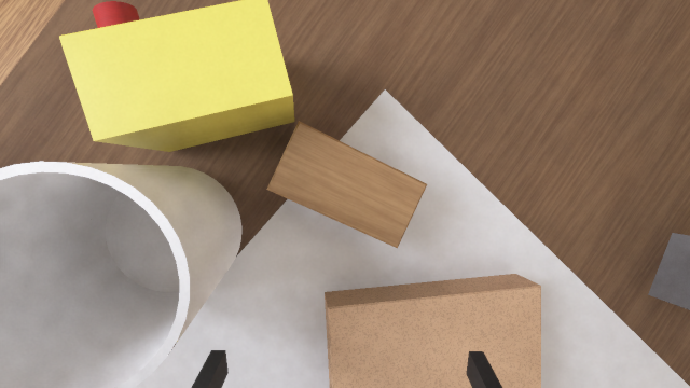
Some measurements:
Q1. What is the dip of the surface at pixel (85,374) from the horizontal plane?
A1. 90°

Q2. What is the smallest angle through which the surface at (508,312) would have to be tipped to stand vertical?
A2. 90°

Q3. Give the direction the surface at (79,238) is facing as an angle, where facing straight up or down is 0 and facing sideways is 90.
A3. 90°

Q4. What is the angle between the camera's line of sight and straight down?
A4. 9°

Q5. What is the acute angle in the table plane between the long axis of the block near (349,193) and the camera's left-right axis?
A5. 25°

